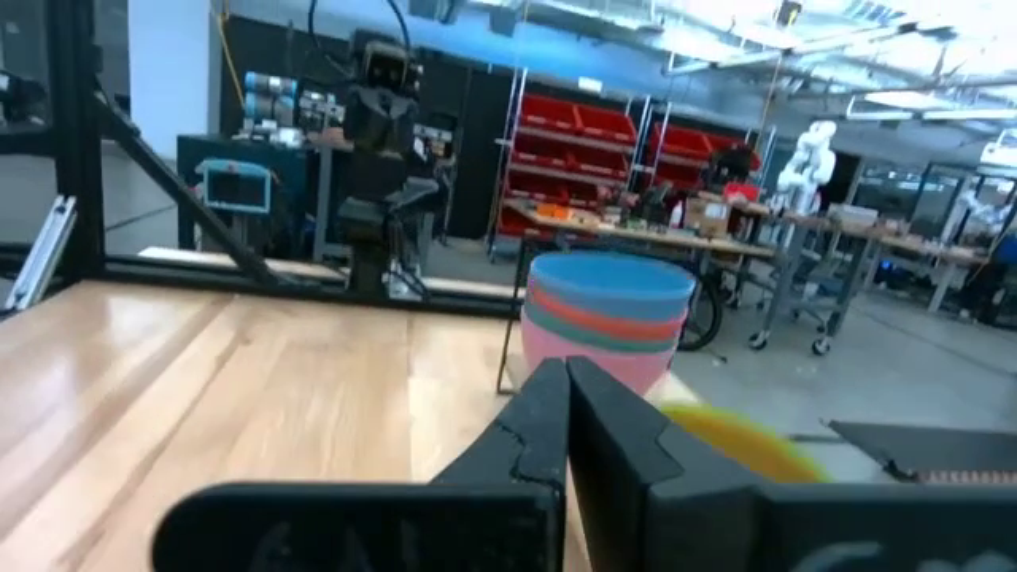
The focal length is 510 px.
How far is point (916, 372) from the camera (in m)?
3.633
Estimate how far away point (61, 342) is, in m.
0.510
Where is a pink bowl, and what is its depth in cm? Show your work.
Position in the image: (638, 371)
Opposite edges: (523, 339), (661, 374)
Size in the image = sqrt((661 - 523)^2 + (374 - 339)^2) = 142 px
Actual size ≈ 12.5 cm
Depth = focal length * actual size / size in the image = 510 * 12.5 / 142 = 44.9 cm
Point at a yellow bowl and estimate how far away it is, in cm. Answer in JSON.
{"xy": [750, 444], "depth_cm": 34.3}
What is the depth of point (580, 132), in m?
4.644
